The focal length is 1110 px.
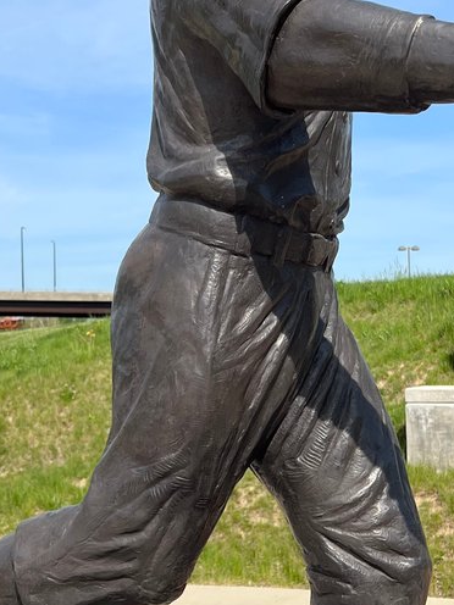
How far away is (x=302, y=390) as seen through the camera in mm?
2386

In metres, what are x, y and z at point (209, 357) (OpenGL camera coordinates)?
(-0.04, -0.11, -2.25)

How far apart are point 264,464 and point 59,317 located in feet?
119

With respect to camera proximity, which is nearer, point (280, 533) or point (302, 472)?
point (302, 472)

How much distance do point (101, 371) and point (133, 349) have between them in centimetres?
1154

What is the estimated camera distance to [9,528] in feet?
32.1

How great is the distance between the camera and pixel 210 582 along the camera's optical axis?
8.22m

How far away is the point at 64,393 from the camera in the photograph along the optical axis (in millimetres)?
13273

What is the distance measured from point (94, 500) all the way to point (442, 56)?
123 cm

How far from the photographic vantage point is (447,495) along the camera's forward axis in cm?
873

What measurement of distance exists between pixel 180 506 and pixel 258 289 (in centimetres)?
48

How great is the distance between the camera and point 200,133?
2.29m

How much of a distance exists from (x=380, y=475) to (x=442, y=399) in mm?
6985

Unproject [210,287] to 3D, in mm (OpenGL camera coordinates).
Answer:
(-34, 31, -2272)

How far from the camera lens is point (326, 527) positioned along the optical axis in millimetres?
2363

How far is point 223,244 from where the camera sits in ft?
7.47

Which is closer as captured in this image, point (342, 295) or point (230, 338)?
point (230, 338)

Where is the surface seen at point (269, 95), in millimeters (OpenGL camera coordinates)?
(69, 339, -1830)

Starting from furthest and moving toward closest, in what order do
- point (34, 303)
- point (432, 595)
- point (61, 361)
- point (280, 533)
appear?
1. point (34, 303)
2. point (61, 361)
3. point (280, 533)
4. point (432, 595)

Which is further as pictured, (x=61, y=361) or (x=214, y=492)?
(x=61, y=361)

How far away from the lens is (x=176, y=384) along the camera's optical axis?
227 centimetres

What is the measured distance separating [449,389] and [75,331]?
8614 mm

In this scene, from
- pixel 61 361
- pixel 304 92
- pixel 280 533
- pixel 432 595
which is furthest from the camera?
pixel 61 361
